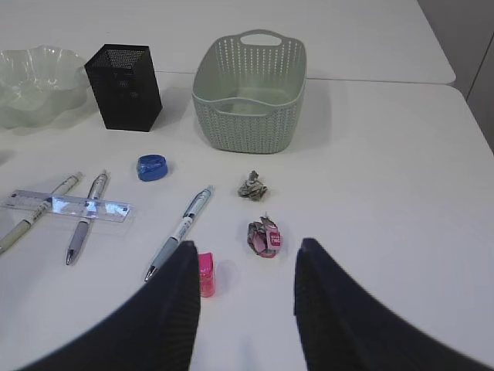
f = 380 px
Query: If you want to line up with the pen at (199, 201), is it a left or a right move?
Result: left
Query: If the end effector should aim straight at the pink pencil sharpener at (206, 268), what in-plane move is needed (cm)?
Result: left: 3.4 cm, then down: 16.7 cm
Query: From this vantage point, how far off is the blue sharpener at (151, 165) (cm)?
Result: 50.7 cm
Query: Does the blue sharpener at (151, 165) appear on the right-hand side relative to the gripper? (yes/no)
Result: no
Query: Robot self-check: advance 40 cm in gripper direction; still short of the pen at (199, 201)? (yes/no)
Result: no
Query: Along the tool's pointing axis, how far past the tip is the pink pencil sharpener at (206, 268) (cm)?
Result: 19.9 cm
